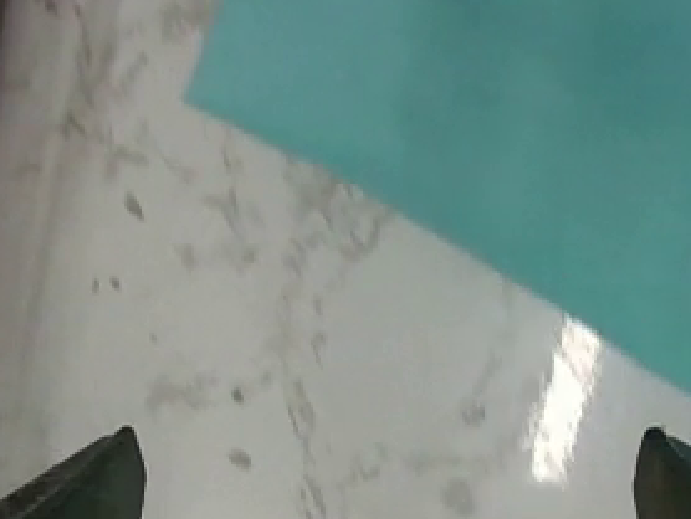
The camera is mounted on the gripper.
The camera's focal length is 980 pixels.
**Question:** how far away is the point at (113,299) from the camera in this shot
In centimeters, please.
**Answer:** about 39.2 cm

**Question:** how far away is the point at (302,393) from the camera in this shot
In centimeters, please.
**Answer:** about 34.6 cm

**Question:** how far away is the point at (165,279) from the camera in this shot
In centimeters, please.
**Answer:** about 37.5 cm

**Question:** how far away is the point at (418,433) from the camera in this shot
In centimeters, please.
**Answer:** about 32.1 cm

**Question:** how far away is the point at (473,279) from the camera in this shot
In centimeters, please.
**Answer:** about 30.2 cm

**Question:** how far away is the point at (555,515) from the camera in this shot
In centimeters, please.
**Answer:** about 29.7 cm

